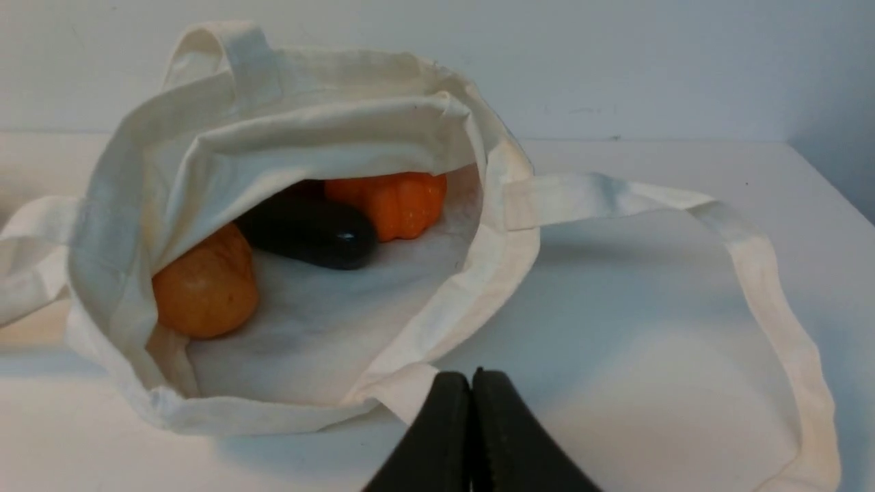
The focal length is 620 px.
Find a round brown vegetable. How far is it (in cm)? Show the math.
Position in the image: (204, 286)
Endpoints: (161, 325), (252, 262)
Size in the image = √((252 - 161)² + (325 - 262)²) = 111 px
Physical size ≈ 5.7 cm
Distance = focal length × physical size / size in the image = 620 × 5.7 / 111 = 31.8 cm
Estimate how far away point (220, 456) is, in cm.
27.9
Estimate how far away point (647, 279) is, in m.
0.40
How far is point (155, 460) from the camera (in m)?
0.28
